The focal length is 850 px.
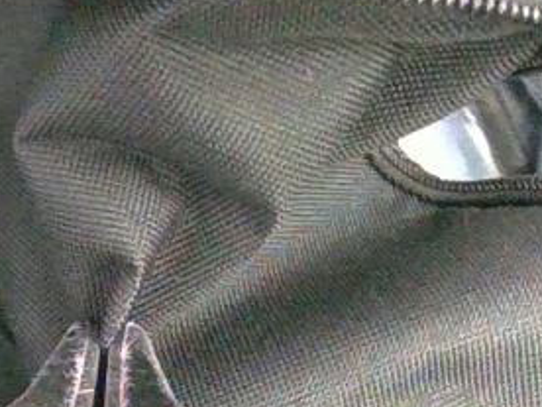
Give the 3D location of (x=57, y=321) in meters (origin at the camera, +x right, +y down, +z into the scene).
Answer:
(-0.040, 0.022, 0.154)

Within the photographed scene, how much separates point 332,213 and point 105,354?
2.73 inches

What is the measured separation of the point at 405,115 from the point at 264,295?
4.3 cm

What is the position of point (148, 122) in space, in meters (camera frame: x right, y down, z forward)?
(-0.021, -0.013, 0.139)

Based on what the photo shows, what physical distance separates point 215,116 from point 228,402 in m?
0.049

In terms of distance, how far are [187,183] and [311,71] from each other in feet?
0.092

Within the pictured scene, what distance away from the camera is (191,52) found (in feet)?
0.448

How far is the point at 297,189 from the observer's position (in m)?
0.151

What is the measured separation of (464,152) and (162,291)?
5.40 inches

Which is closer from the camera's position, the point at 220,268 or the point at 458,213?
the point at 220,268

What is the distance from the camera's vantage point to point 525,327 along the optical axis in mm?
165

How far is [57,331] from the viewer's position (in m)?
0.155

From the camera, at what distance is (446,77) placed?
0.499 ft

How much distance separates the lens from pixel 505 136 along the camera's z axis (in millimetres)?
264

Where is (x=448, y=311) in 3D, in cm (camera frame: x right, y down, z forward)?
(3.2, 2.0, 16.4)

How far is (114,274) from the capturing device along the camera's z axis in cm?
13.8

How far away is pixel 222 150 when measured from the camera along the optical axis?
0.467 ft

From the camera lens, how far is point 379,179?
0.621 ft
